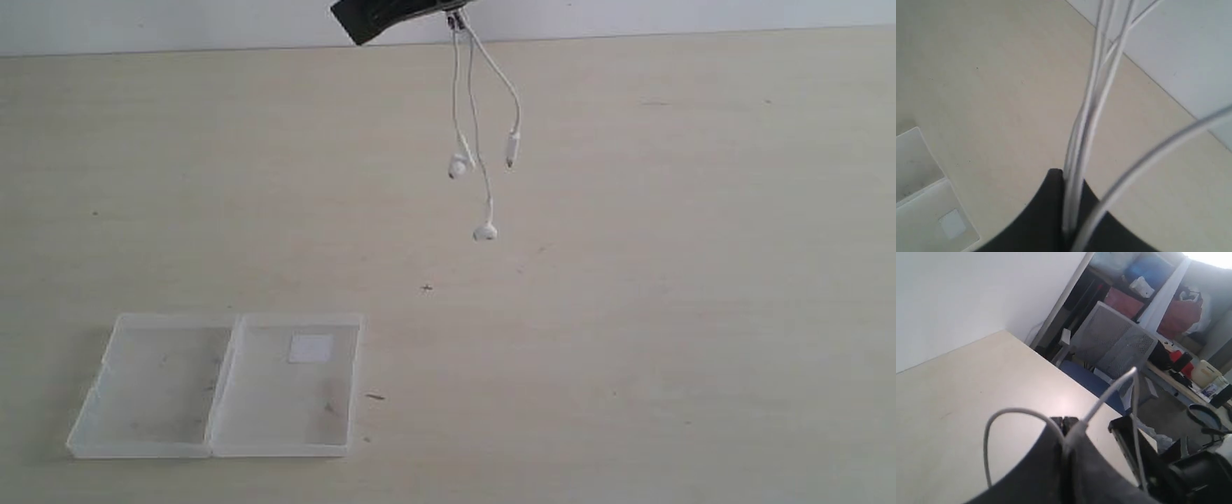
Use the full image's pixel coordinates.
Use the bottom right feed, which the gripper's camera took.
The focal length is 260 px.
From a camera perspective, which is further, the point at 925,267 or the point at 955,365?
the point at 955,365

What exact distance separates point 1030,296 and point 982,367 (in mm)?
381

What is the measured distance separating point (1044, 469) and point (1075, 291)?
102.73 inches

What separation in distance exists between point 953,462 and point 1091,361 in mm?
1253

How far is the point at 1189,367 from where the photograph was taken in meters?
2.01

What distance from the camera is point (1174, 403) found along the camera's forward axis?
11.007 feet

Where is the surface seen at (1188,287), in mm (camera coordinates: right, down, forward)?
(1654, -1042, 3454)

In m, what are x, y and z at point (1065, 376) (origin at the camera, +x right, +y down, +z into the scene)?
(0.008, 0.037, 0.949)

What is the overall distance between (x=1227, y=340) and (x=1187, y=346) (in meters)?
0.48

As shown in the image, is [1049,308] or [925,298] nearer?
[925,298]

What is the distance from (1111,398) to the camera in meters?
1.53

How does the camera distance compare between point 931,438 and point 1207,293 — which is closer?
point 931,438

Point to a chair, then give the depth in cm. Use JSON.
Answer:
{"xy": [1116, 346], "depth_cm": 161.8}

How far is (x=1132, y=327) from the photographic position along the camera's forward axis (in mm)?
1596

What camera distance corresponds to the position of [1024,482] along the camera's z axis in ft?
0.22

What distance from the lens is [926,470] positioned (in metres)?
0.44

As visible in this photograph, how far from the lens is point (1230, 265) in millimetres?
1331

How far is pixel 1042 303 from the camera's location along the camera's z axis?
3.827ft

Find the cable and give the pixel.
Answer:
(1106, 396)
